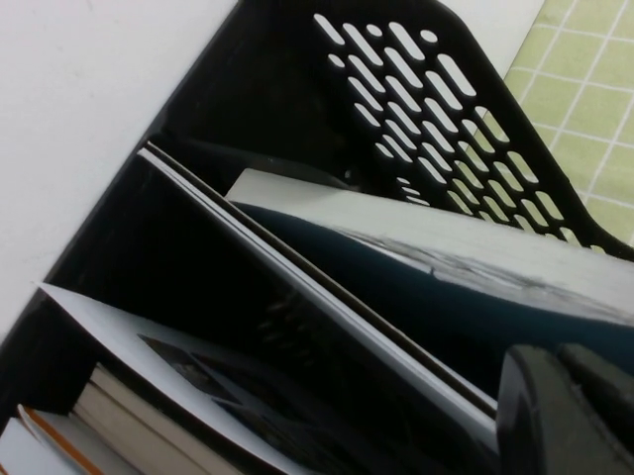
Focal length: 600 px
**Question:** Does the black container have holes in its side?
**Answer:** Yes, it does.

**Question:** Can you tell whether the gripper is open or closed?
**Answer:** No, only a dark shape that may be part of the gripper shows at the lower right, so its state can't be told.

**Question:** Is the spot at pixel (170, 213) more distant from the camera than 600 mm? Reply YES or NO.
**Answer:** NO

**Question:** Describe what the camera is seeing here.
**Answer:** The view looks down into a black plastic holder with several books or thin paper items standing in it. Part of the holder's side has rows of slotted holes. There is a white surface on the left and a pale green surface with a white grid at the upper right.

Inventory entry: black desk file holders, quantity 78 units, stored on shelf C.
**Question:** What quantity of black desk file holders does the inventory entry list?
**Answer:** 78 units

